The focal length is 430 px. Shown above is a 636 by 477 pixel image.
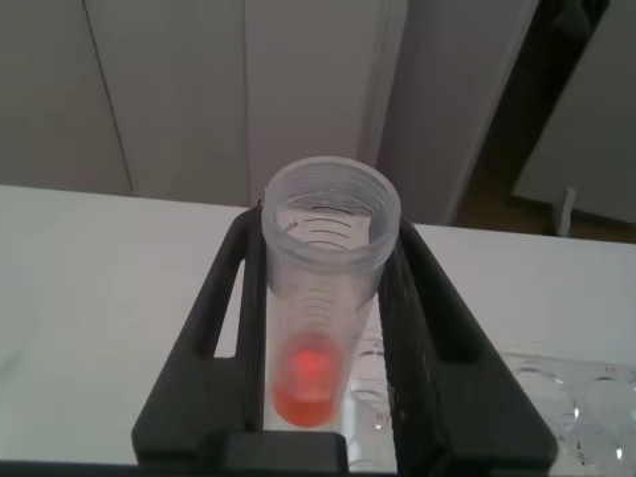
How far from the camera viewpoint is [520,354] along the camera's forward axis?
0.992 feet

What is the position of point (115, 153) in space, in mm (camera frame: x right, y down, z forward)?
(-618, -261, 1268)

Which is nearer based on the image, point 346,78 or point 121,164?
point 346,78

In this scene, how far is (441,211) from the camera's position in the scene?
116.8 centimetres

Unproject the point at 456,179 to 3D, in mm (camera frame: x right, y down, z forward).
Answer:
(338, -145, 1090)

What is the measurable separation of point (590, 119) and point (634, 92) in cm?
11.3

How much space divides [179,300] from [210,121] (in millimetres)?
957

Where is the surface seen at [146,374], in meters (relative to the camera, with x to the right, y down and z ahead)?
(-0.107, 0.084, 0.258)

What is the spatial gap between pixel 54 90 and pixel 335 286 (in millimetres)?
1250

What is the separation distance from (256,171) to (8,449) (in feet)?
3.500

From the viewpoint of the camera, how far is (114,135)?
1.238m

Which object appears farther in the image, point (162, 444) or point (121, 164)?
point (121, 164)

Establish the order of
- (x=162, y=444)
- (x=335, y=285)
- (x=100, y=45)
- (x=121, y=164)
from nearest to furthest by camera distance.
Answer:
1. (x=162, y=444)
2. (x=335, y=285)
3. (x=100, y=45)
4. (x=121, y=164)

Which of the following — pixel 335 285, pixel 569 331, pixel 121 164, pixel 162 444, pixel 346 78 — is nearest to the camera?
pixel 162 444

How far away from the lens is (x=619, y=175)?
4.443ft

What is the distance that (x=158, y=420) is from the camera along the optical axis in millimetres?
65

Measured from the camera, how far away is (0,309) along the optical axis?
277mm

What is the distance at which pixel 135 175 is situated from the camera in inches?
52.55

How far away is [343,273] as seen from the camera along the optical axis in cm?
10.4

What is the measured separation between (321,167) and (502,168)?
1.770m

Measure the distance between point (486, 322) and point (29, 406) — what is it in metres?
0.303

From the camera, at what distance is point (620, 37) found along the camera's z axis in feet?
3.733

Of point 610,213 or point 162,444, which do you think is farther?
point 610,213
